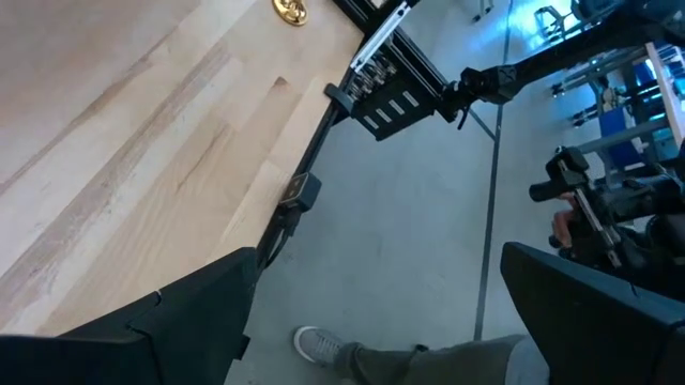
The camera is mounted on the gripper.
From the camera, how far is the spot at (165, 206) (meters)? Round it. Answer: Depth: 0.4 meters.
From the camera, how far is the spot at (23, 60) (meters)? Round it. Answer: Depth: 0.3 meters.
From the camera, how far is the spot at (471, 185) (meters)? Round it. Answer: Depth: 2.5 meters.
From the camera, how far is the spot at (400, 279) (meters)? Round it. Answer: Depth: 1.8 meters.
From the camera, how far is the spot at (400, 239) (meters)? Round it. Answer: Depth: 1.9 meters.
